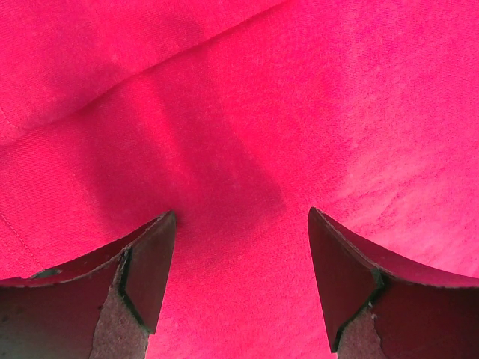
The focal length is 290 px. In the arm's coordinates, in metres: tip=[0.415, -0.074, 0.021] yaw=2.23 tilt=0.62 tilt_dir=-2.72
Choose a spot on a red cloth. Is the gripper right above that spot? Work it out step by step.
Red cloth: at (272, 110)
Where the gripper would land: (237, 211)
Gap right in the image: about 0.017 m
Gap up in the image: about 0.053 m
Image right, in the arm's axes = (cos(yaw), sin(yaw)) = (cos(2.23), sin(2.23)) = (-0.612, 0.790)
Image up, in the arm's axes = (-sin(yaw), cos(yaw)) = (-0.790, -0.612)
Move = gap right * image right + gap up * image up = 0.017 * (-0.612, 0.790) + 0.053 * (-0.790, -0.612) = (-0.052, -0.019) m
Goal = tip + move = (0.415, -0.074) + (-0.052, -0.019) = (0.363, -0.093) m
Distance to move = sqrt((-0.052)^2 + (-0.019)^2) = 0.055 m
Lined up (within 0.02 m)? 0.055 >= 0.02, so no
